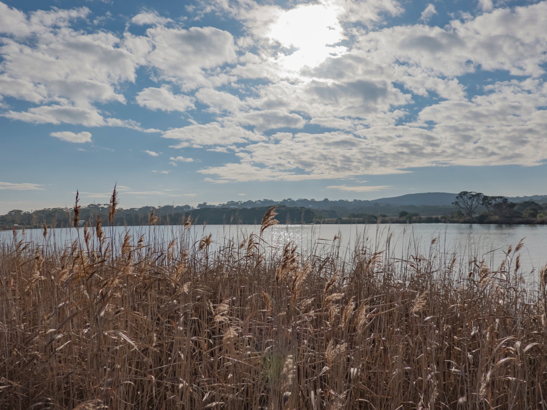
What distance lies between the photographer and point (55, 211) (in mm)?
8078

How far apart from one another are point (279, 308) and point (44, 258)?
10.9ft

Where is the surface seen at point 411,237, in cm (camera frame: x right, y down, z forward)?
(336, 81, 811)

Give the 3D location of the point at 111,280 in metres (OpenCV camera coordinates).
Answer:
(-1.00, 0.47, 2.13)

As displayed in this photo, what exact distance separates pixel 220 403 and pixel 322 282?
11.2ft

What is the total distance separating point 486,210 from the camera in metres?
64.4

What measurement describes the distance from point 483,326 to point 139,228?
4679mm

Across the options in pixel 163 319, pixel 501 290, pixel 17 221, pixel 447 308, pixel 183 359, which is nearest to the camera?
pixel 183 359

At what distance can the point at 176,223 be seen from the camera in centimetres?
680

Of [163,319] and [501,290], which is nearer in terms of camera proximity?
[163,319]

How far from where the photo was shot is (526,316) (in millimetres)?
4115

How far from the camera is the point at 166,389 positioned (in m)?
2.86

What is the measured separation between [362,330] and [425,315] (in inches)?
74.0

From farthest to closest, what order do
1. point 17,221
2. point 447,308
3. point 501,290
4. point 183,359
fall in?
point 17,221, point 501,290, point 447,308, point 183,359

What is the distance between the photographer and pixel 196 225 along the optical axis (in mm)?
7037

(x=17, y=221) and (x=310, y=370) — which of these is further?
(x=17, y=221)

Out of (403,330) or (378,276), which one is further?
(378,276)

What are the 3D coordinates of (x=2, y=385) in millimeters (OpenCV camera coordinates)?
(-2029, 1357, 2582)

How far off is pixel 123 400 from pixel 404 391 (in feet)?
7.53

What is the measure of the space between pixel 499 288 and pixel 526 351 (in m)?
1.78

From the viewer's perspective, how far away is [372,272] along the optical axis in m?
5.20

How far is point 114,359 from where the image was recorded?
2.57 m

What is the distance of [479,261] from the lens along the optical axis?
6.23 m
